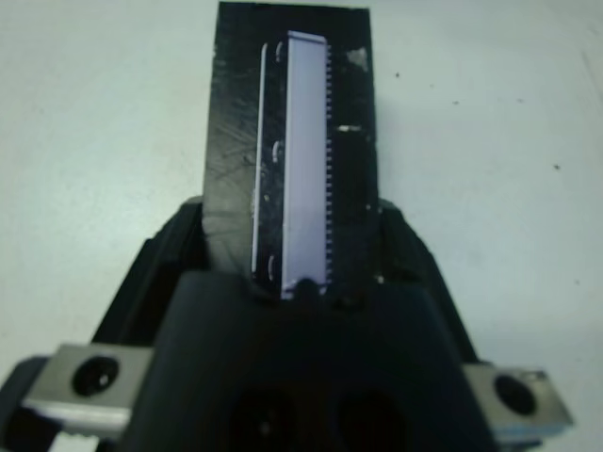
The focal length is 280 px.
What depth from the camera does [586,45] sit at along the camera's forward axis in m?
0.15

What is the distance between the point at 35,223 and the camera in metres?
0.10

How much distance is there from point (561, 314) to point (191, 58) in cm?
19.6

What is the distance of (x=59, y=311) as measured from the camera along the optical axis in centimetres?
9.9

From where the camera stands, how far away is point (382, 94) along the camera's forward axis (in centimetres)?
13.1

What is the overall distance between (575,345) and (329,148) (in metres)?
0.13

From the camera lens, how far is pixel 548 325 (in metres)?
0.11

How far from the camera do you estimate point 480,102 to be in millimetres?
135

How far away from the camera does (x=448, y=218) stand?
0.392 ft

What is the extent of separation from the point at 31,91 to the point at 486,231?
0.20 meters

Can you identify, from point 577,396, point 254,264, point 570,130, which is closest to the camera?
point 254,264

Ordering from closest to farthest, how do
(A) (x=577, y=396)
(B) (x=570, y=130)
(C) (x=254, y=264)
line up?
(C) (x=254, y=264) → (A) (x=577, y=396) → (B) (x=570, y=130)

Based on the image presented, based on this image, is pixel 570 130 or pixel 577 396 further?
pixel 570 130

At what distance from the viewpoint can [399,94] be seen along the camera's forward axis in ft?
0.43

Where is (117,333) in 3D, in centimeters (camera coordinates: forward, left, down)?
(6.1, 3.7, 2.4)

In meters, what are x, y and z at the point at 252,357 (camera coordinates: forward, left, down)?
(0.044, 0.005, 0.021)

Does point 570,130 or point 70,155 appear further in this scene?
point 570,130

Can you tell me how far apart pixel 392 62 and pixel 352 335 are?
0.14 m

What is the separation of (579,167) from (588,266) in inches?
1.92

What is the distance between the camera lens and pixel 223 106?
9.7 cm

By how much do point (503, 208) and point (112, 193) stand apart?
6.51 inches

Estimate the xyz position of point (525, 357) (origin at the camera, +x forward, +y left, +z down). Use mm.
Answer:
(110, -97, 53)
